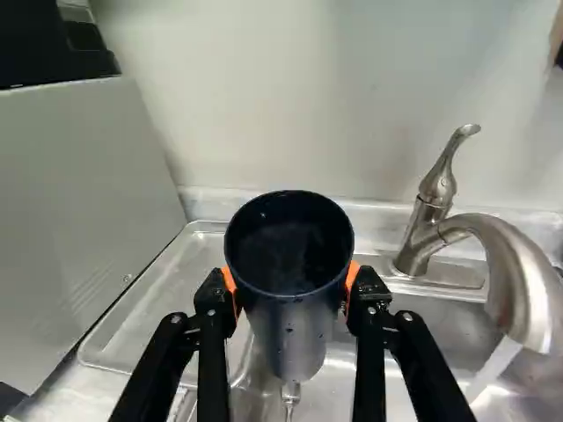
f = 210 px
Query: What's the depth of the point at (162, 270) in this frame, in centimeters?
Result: 41.6 cm
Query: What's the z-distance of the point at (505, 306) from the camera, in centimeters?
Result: 15.1 cm
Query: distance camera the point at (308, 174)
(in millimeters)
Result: 447 mm
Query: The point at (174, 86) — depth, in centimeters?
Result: 39.4 cm
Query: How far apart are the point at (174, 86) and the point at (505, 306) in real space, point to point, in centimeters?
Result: 54.6 cm
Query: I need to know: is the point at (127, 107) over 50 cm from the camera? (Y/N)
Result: N
